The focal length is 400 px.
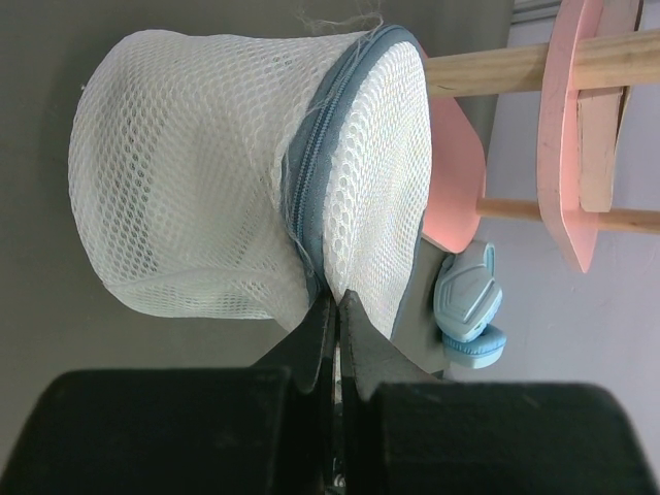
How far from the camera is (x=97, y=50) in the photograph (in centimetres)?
21.0

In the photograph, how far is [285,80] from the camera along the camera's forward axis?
130 millimetres

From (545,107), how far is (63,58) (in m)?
0.28

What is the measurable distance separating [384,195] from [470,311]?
43.0 cm

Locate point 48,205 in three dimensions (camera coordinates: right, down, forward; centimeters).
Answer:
(-14.6, -2.2, 20.3)

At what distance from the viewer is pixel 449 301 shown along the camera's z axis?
0.58 m

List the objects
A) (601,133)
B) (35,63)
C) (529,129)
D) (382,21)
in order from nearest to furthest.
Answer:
(35,63) → (601,133) → (382,21) → (529,129)

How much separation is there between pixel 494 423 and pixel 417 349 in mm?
592

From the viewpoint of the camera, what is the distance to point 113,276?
0.17 m

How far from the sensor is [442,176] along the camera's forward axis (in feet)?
1.70

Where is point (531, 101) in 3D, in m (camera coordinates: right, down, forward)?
(0.352, -0.263, 0.716)

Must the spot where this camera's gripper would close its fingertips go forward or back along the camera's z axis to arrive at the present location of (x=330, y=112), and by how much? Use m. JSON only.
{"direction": "back", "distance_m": 0.029}

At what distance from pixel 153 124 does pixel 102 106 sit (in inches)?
1.10

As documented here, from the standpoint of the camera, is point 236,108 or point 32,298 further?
point 32,298

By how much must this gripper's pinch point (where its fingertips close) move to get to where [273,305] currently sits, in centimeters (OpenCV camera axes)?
(-2.4, 0.3, 0.5)

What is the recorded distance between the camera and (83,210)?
16.3cm

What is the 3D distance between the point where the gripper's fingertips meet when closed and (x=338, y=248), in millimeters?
32

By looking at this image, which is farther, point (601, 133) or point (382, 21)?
point (382, 21)

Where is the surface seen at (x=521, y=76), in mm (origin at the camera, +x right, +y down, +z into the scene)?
(125, -115, 269)

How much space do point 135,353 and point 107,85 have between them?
165 millimetres

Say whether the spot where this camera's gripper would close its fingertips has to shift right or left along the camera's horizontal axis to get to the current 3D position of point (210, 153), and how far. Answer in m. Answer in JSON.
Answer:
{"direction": "left", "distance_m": 0.044}

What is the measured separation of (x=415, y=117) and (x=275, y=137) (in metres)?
0.08

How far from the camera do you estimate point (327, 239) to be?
12.1cm

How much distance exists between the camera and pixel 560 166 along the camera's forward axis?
10.33 inches

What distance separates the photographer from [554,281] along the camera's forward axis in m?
0.70

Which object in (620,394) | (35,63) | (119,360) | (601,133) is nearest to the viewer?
(35,63)
